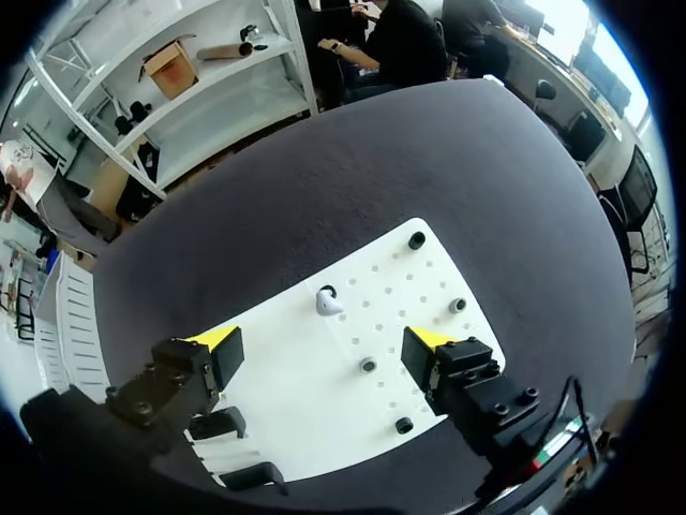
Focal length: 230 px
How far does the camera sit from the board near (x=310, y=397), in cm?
~14.5 centimeters
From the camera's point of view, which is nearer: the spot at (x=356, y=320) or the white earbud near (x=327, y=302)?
the white earbud near (x=327, y=302)
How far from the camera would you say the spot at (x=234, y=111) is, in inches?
~47.5 inches
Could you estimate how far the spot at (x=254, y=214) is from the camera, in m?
~0.210 meters
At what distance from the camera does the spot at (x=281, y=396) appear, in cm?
~14.7 centimeters
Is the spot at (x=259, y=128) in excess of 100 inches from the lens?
no
